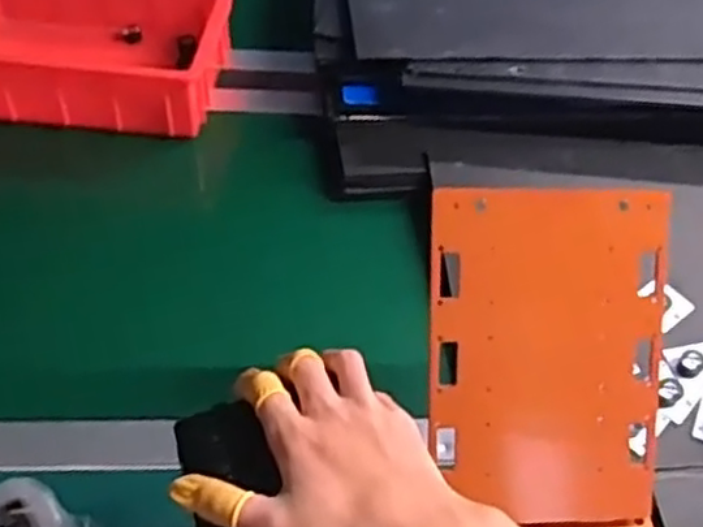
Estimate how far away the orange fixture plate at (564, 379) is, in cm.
59.3
